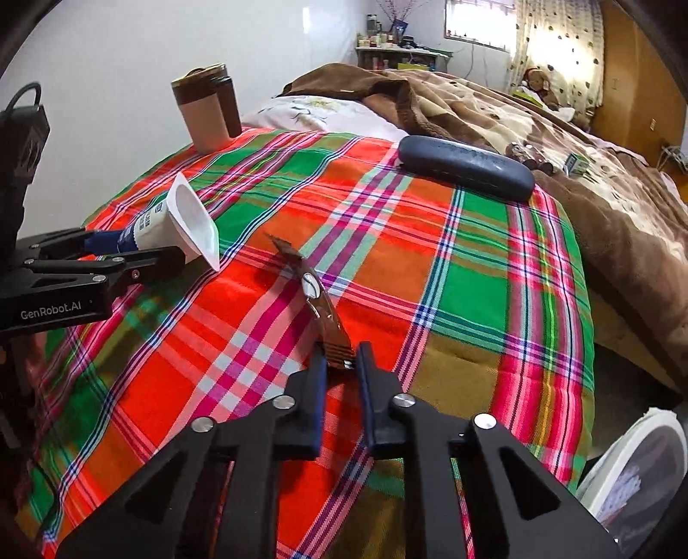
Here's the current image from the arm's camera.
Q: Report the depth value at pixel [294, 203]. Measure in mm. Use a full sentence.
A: Pixel [294, 203] sits 210 millimetres from the camera.
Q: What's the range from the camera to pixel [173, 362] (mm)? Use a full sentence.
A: Pixel [173, 362] has a depth from the camera of 126 millimetres.
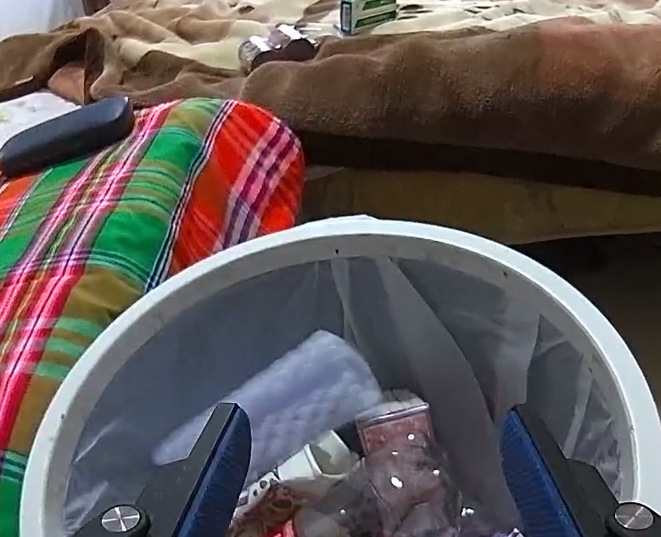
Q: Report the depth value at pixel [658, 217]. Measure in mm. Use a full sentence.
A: Pixel [658, 217] sits 583 millimetres from the camera.
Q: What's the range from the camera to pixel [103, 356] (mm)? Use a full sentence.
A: Pixel [103, 356] has a depth from the camera of 222 millimetres.
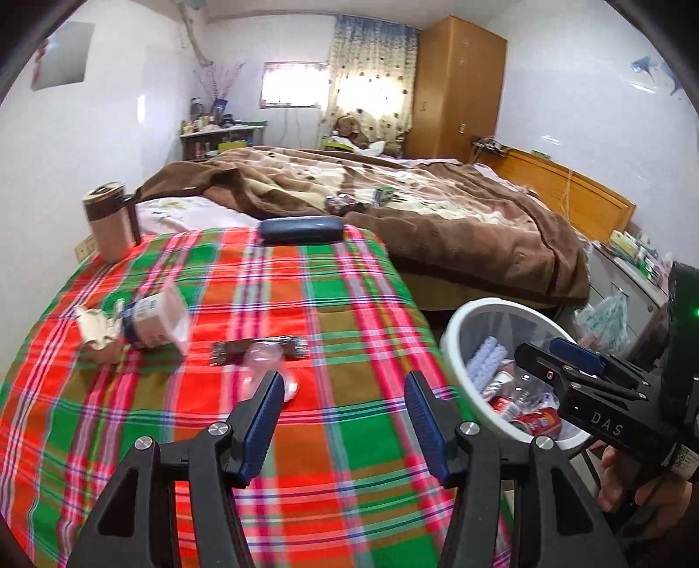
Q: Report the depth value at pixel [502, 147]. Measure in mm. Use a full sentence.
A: Pixel [502, 147] sits 1512 millimetres from the camera.
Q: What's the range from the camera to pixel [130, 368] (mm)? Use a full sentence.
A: Pixel [130, 368] has a depth from the camera of 200 millimetres.
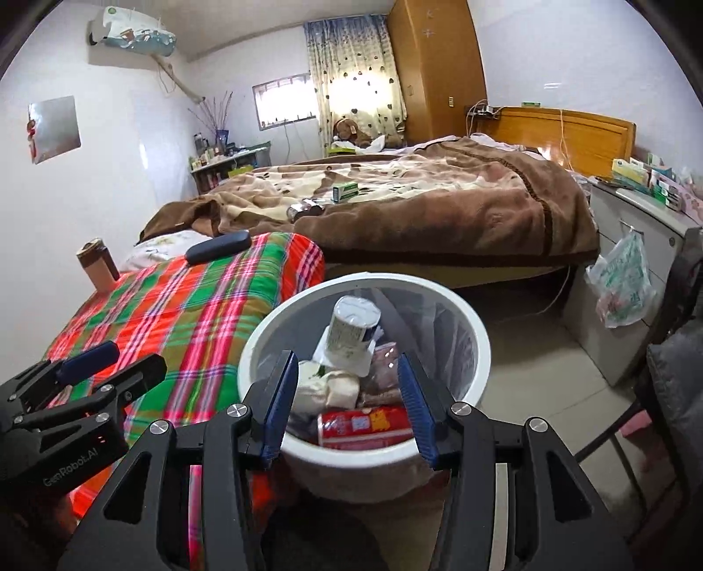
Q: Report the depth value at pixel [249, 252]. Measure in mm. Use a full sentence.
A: Pixel [249, 252] sits 476 millimetres from the camera.
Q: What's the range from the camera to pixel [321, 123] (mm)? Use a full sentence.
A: Pixel [321, 123] has a depth from the camera of 2289 millimetres.
